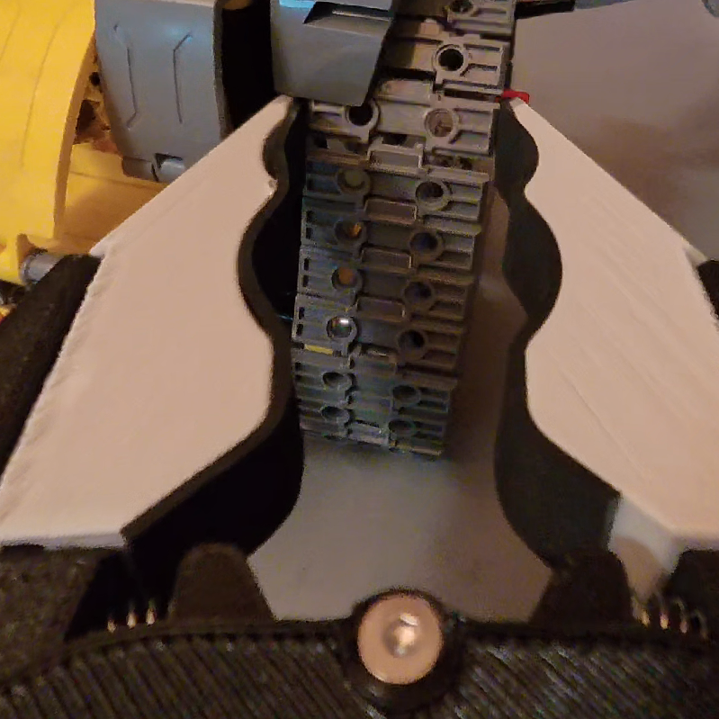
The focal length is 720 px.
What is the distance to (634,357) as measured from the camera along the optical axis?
8.0 centimetres

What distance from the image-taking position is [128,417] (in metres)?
0.078

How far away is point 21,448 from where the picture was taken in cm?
7.6

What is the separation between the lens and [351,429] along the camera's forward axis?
182mm

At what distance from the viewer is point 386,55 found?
132 millimetres

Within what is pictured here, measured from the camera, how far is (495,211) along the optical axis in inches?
9.75

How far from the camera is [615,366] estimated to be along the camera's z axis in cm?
7.9

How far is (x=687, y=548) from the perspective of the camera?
0.218 ft
